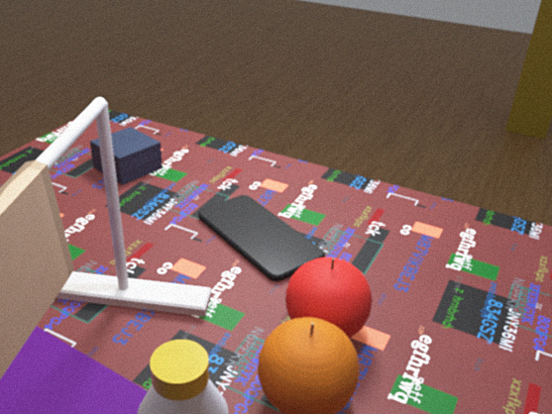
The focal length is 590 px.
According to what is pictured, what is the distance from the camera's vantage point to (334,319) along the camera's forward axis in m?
0.473

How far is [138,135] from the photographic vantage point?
2.463 feet

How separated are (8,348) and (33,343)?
7.38 inches

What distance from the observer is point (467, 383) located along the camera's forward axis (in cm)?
48.1

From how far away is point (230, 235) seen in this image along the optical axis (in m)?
0.626

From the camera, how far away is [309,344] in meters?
0.415

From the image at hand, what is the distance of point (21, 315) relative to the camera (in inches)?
12.93

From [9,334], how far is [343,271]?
10.43 inches

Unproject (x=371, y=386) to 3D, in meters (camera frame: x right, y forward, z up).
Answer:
(0.075, 0.473, -0.143)

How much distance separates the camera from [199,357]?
1.001 ft

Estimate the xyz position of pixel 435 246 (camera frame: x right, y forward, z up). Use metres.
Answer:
(0.169, 0.640, -0.042)

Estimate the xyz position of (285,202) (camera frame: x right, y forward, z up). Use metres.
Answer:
(0.012, 0.701, 0.005)

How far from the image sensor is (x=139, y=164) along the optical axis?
2.380 ft

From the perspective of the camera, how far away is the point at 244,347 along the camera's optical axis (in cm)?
50.2

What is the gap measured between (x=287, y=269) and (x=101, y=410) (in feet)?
0.727
